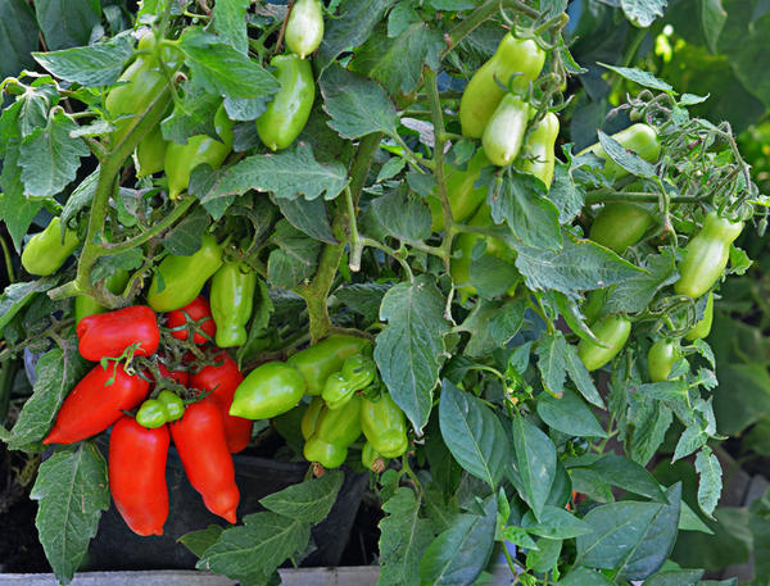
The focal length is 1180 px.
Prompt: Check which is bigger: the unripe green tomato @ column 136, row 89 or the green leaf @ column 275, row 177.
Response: green leaf

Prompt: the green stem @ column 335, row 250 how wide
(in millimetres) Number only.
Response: 14

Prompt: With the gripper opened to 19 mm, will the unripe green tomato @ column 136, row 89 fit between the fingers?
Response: no

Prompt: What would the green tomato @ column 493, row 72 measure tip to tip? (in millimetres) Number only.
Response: 78

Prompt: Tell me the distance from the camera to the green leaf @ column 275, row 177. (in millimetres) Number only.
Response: 814

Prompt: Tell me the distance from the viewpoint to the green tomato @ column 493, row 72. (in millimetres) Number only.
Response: 794

